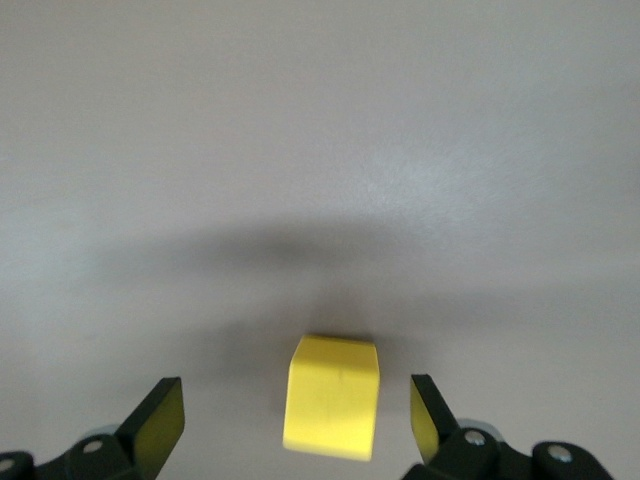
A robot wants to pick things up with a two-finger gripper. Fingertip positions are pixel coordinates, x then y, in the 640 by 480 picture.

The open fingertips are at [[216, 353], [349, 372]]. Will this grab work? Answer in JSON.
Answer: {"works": false, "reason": "finger_hits_object"}

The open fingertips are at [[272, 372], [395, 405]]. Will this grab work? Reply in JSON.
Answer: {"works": true}

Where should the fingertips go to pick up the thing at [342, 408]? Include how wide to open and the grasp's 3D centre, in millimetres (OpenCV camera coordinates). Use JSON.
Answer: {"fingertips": [[276, 379], [391, 394]], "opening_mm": 72, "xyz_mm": [7, 91, 242]}

